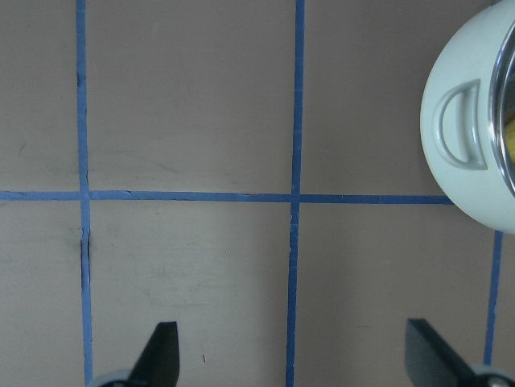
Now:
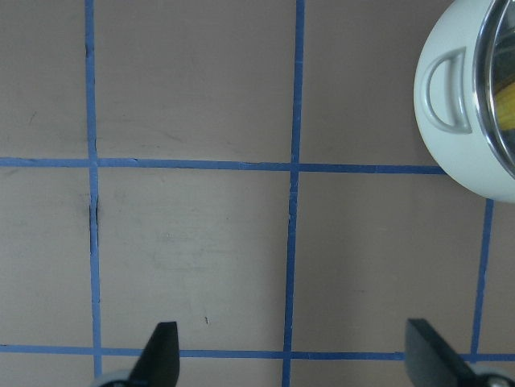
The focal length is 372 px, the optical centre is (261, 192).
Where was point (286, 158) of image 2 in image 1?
[286, 189]
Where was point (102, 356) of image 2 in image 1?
out of view
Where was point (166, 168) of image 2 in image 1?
[162, 200]
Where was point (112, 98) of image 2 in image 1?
[104, 129]
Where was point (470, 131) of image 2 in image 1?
[485, 168]
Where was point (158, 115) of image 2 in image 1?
[153, 146]
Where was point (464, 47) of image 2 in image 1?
[478, 80]
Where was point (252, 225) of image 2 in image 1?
[251, 259]
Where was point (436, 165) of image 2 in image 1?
[443, 195]
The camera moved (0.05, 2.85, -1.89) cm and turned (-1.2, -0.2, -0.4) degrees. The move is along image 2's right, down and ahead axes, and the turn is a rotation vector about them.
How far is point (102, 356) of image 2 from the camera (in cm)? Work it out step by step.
In image 1: out of view, so can't triangulate
Depth by eye ≈ 46.6 cm
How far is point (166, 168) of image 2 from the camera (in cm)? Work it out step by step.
In image 1: (162, 200)
Lens distortion: small
Corrected for the turn = (162, 200) rotated by (1.2, 0.2, 0.4) degrees = (163, 192)
Shift in y = 192 - 168 = 24 px
Pixels from centre = 192 - 192 = 0 px
Depth = (focal length × move down - pixels from centre × move ahead) / shift = (372 × 2.85 - 0 × (-1.89)) / 24 = (1060.2 - 0) / 24 = 1060.2 / 24 = 44.2 cm
